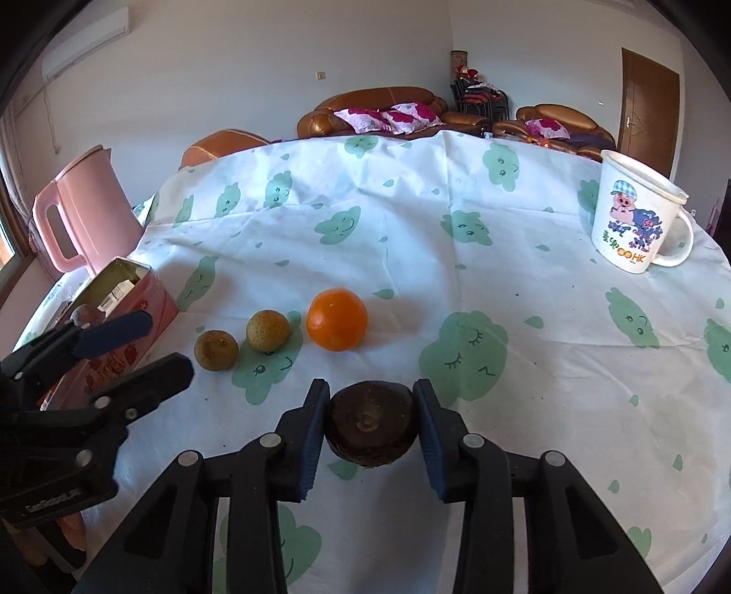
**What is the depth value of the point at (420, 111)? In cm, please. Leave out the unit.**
234.8

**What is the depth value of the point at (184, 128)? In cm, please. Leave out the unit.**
152.9

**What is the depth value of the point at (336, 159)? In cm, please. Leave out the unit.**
31.4

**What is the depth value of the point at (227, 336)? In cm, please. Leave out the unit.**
15.8

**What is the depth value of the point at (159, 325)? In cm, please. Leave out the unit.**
19.1

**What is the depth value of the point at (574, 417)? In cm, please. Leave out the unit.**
11.1

